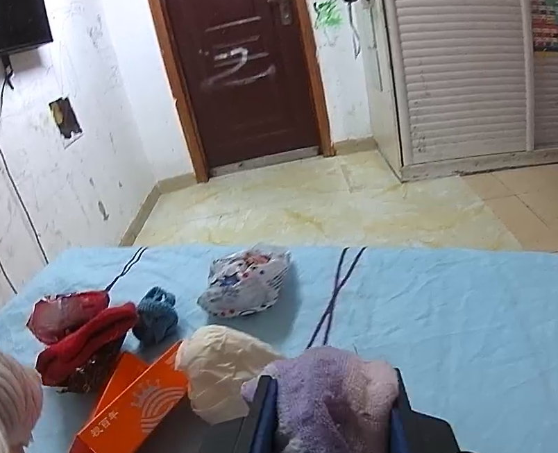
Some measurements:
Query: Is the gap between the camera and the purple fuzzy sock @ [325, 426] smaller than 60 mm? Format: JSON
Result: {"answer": false}
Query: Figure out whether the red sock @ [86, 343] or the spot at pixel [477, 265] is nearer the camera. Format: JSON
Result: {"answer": "red sock @ [86, 343]"}
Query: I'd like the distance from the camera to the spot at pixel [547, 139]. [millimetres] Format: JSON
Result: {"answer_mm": 2044}
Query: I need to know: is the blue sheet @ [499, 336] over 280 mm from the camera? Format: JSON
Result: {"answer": false}
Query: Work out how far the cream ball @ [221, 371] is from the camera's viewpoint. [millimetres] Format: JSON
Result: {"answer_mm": 193}
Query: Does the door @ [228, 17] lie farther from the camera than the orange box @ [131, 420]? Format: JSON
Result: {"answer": true}
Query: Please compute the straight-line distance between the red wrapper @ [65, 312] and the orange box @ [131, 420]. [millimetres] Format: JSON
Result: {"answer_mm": 115}
